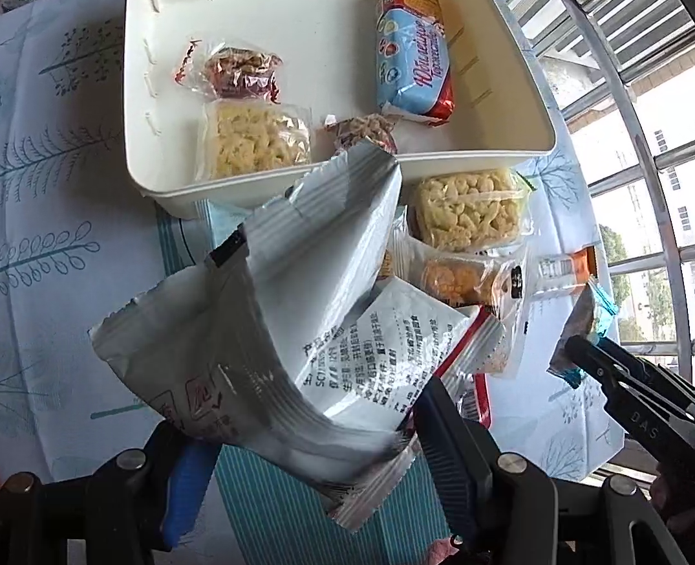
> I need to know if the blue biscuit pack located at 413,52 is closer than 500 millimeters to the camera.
Yep
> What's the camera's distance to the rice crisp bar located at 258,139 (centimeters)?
Approx. 27.0 centimeters
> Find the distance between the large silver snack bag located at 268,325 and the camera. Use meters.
Approx. 0.077 meters
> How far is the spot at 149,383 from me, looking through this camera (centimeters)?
Approx. 8.0 centimeters
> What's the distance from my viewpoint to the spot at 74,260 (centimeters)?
Approx. 25.2 centimeters
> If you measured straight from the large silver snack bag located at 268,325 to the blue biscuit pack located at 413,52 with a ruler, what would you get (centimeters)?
Approx. 32.1 centimeters
